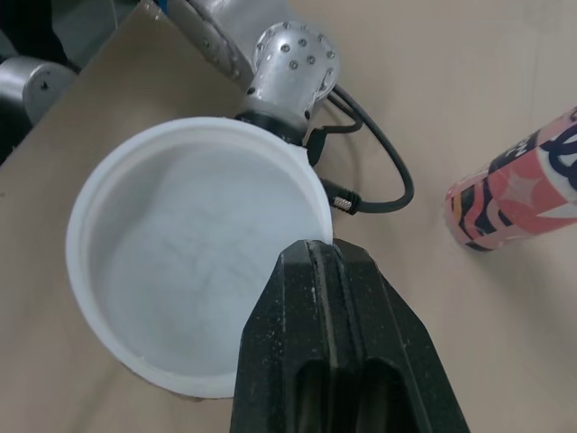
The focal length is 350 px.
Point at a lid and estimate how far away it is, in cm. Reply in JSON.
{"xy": [189, 253], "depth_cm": 11.1}
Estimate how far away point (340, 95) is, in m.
0.275
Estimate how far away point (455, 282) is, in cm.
28.9
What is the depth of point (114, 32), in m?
0.280
